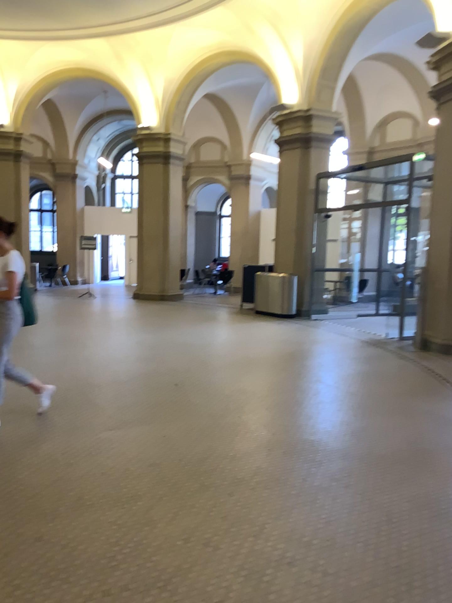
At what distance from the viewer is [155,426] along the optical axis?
4.23 metres

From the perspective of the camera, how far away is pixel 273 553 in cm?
254

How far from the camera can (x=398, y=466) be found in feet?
11.9

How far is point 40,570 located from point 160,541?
0.59m

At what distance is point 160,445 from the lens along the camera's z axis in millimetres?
3850

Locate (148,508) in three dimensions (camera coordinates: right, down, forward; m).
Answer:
(-0.45, 1.26, 2.93)

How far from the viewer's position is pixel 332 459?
370cm

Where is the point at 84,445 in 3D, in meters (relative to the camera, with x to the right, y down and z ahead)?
(-1.07, 1.15, 3.81)

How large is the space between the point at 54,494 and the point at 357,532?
5.96ft

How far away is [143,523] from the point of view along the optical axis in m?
2.78

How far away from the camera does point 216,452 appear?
3.75 metres

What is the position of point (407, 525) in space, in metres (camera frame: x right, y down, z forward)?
(1.04, 1.32, 2.85)

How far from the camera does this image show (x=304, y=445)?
12.9 feet

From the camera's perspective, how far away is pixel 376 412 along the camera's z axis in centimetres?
477
